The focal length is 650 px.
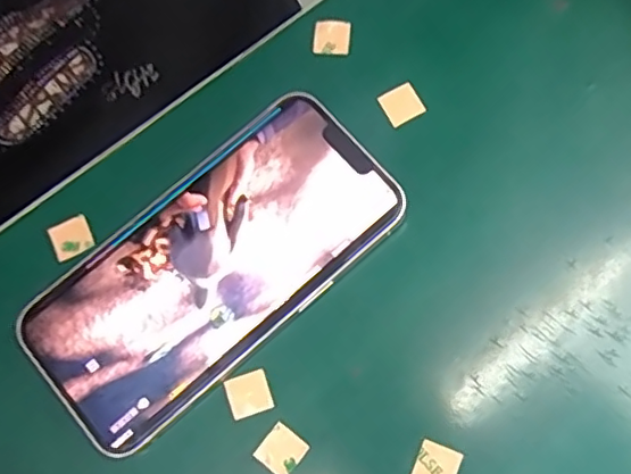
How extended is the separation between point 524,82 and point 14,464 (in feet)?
0.819

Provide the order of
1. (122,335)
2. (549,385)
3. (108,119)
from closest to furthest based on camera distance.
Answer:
(549,385) → (122,335) → (108,119)

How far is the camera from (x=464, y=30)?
0.278 m

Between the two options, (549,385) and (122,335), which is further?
(122,335)

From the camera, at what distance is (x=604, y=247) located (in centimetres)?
24.0

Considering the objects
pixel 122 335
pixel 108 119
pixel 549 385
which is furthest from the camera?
pixel 108 119

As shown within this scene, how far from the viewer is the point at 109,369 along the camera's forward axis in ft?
0.828

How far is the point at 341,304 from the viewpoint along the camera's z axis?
0.248 m

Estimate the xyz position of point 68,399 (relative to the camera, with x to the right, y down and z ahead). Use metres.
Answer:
(-0.089, 0.060, 0.252)

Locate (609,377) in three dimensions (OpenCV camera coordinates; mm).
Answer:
(109, 52, 227)

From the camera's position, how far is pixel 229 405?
24.8cm

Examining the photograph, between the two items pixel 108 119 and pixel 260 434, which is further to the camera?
pixel 108 119

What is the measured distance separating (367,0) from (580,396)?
18.7 centimetres

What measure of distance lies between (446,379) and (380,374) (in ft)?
0.081

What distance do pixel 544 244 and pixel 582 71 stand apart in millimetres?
80

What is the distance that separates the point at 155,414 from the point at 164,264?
5.6 cm

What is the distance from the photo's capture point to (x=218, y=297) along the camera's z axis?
252mm

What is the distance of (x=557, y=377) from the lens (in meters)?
0.231

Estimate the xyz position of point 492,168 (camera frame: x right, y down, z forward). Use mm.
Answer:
(72, -28, 258)

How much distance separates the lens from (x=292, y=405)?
0.799ft

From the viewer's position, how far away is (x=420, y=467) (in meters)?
0.230

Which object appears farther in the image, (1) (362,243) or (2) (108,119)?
(2) (108,119)

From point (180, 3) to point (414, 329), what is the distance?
172mm
